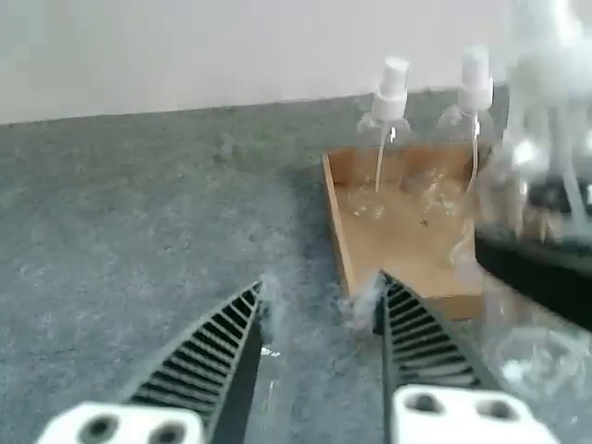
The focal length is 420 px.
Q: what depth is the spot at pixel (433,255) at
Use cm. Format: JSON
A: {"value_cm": 32.1}
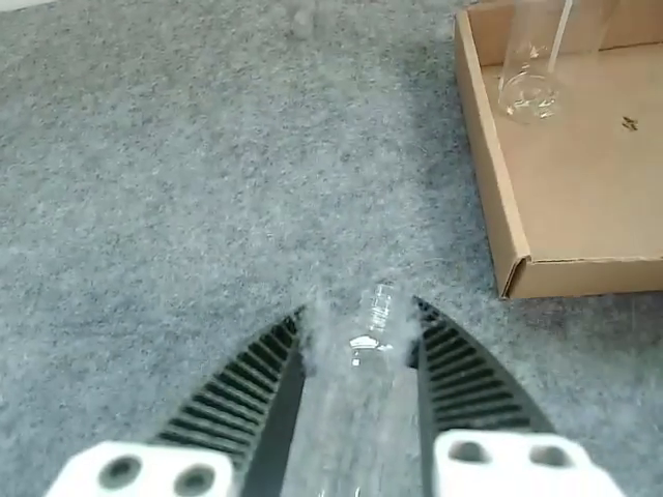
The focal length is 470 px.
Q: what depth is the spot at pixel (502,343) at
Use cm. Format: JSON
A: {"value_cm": 20.3}
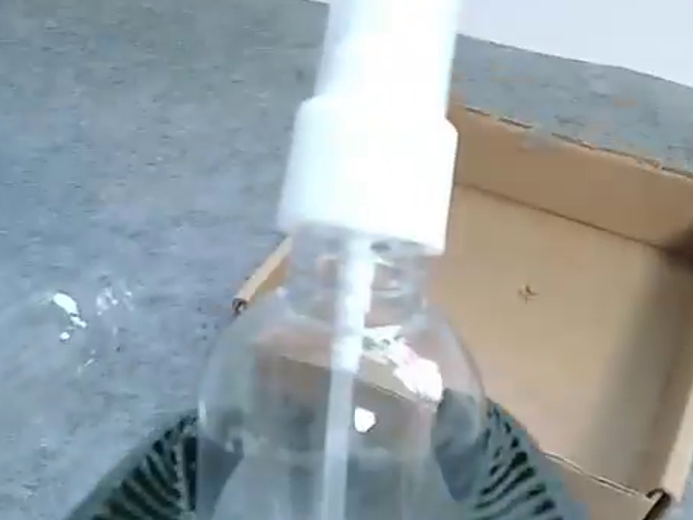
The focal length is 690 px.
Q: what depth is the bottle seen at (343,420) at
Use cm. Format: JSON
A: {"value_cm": 9.5}
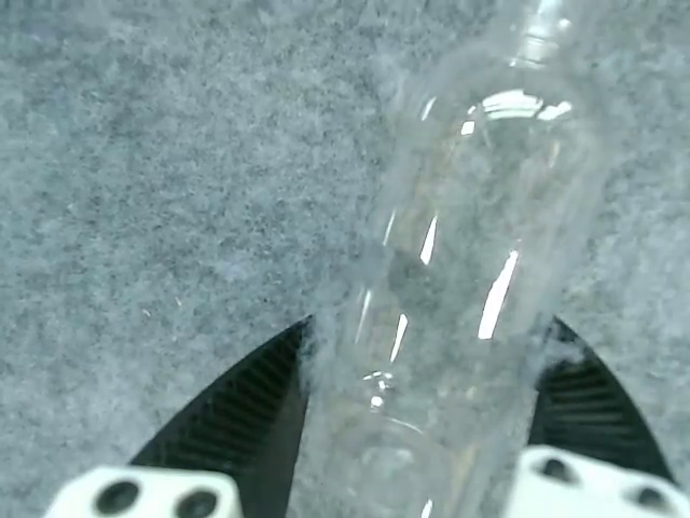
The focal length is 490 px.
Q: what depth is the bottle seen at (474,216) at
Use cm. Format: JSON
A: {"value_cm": 11.4}
